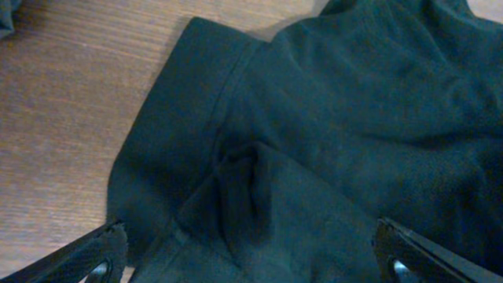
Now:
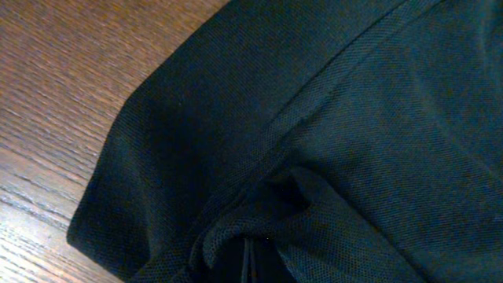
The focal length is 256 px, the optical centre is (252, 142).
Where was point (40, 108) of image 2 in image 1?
out of view
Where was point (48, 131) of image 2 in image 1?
out of view
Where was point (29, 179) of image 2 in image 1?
out of view
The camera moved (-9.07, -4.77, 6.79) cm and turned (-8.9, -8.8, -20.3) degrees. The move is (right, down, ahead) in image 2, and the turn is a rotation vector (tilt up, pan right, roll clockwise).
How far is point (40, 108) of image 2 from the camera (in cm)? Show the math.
In image 1: out of view, so can't triangulate
Depth ≈ 10.9 cm
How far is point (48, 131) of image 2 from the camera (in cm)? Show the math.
In image 1: out of view, so can't triangulate
Depth ≈ 10.9 cm
